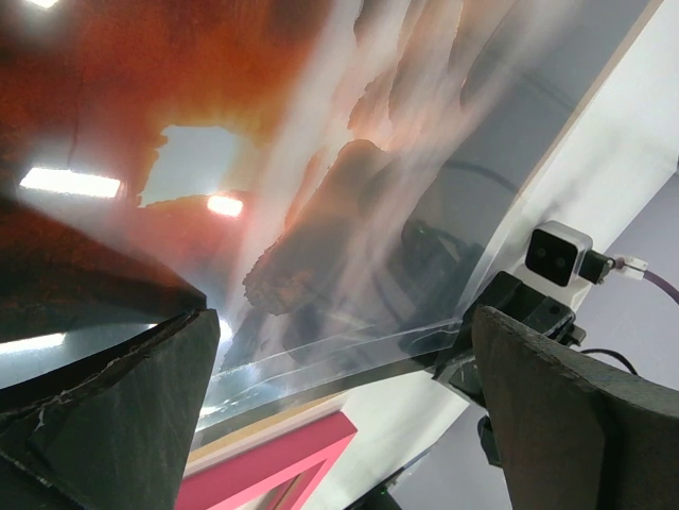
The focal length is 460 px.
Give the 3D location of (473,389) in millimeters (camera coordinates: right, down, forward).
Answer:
(99, 99, 340)

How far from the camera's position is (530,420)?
102 millimetres

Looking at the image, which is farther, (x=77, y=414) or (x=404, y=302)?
(x=404, y=302)

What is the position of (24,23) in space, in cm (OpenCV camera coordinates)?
(-5.0, -3.7, 7.4)

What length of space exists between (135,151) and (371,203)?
10.7 centimetres

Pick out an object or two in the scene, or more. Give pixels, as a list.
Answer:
- clear cover sheet (366, 340)

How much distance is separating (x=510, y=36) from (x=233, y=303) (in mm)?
150

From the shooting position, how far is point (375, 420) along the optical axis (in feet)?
1.51

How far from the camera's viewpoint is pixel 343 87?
0.448 feet

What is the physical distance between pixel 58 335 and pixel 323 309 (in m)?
0.12

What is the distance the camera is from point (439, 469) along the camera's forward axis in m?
1.06

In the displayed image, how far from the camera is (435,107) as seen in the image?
0.592 ft

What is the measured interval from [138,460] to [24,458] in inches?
1.48

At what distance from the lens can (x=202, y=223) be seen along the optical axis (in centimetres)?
13.1

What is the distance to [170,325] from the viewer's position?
0.409 ft

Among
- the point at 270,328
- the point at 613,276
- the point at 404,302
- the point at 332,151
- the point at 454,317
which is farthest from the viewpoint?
the point at 613,276

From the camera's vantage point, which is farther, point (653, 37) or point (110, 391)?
point (653, 37)

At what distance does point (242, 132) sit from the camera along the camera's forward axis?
120 millimetres
